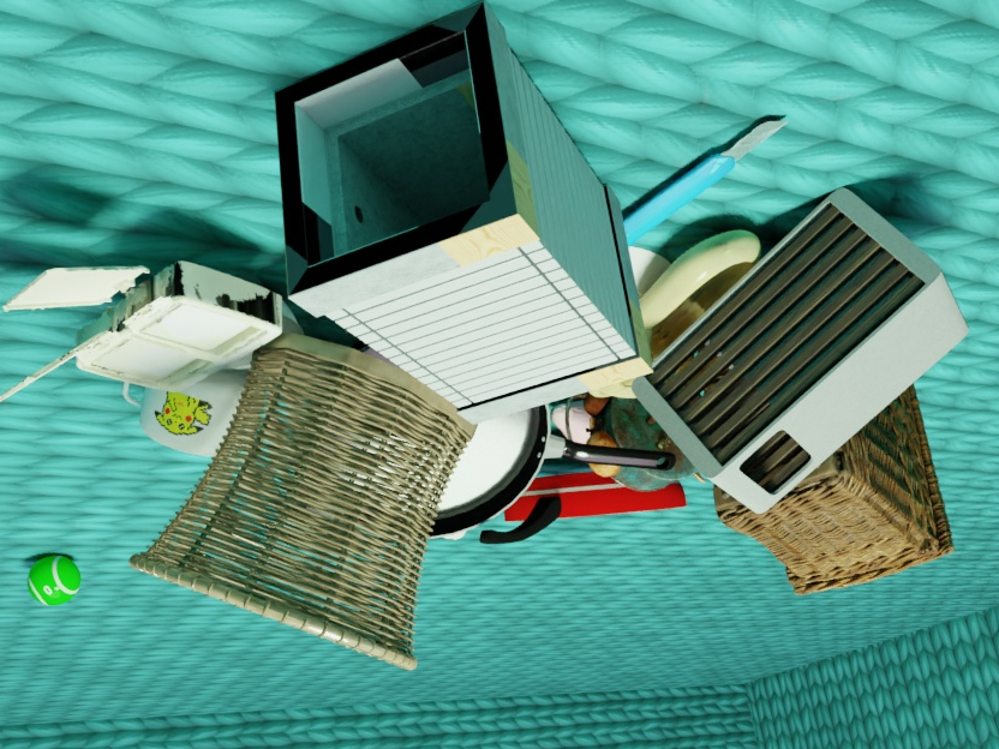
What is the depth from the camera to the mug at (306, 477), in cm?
113.2
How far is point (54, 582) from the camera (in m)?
1.407
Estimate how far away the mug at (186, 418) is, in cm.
94.2
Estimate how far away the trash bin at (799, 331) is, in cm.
89.3
